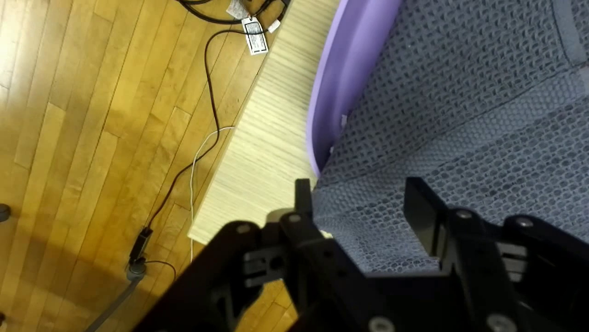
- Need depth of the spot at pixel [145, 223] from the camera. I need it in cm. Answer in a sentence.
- The z-distance from the camera to the spot at pixel [145, 223] is 113.7 centimetres.
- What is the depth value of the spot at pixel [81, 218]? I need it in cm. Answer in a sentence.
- From where the picture was taken, the spot at pixel [81, 218] is about 115.2 centimetres away.
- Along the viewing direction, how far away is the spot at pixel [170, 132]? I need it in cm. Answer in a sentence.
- The camera's distance to the spot at pixel [170, 132] comes out to 101.0 centimetres.
